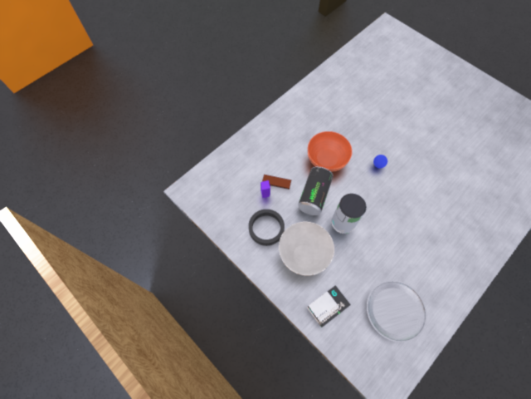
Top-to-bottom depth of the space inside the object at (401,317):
0.009 metres
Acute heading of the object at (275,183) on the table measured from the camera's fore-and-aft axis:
77°
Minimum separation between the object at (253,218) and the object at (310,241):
0.023 metres
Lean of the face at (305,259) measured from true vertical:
89°
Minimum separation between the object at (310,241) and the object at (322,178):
0.048 metres
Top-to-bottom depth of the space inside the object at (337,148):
0.044 metres
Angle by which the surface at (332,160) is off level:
1°
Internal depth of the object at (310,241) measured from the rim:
0.069 metres
